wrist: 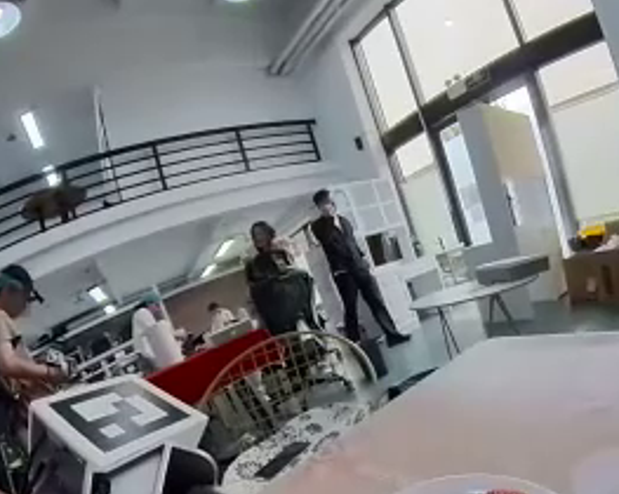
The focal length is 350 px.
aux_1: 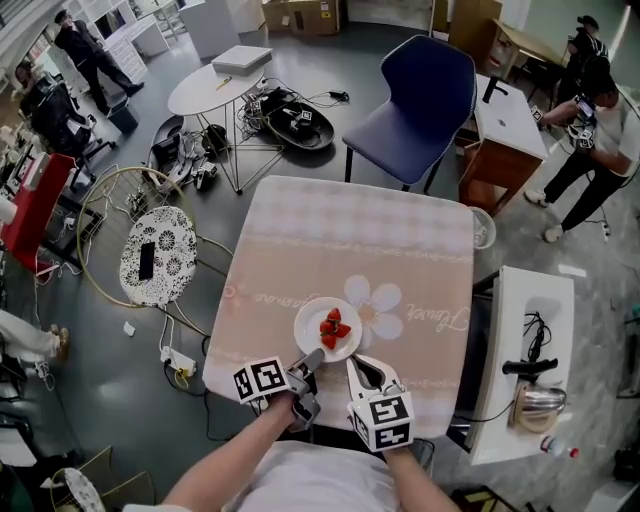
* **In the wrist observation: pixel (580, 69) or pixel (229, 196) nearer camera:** Pixel (580, 69)
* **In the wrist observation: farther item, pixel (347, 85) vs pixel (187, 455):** Pixel (347, 85)
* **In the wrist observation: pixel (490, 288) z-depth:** 1.09 m
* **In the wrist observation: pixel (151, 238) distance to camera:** 5.55 m
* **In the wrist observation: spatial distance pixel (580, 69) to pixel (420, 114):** 2.20 m
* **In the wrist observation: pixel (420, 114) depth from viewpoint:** 4.90 m
